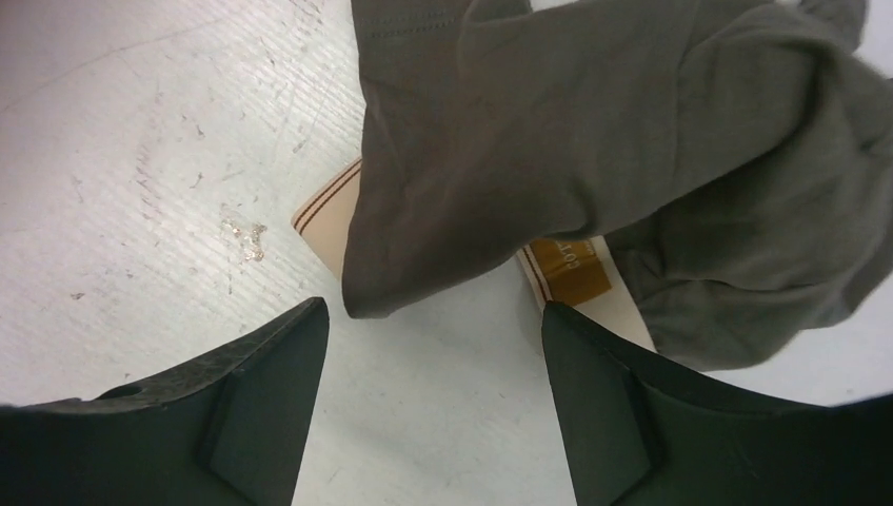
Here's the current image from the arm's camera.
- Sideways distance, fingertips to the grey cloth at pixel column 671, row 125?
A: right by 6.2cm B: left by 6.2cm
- A
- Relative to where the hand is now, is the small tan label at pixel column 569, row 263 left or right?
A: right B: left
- A
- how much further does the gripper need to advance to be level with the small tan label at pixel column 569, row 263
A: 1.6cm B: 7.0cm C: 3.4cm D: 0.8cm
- C
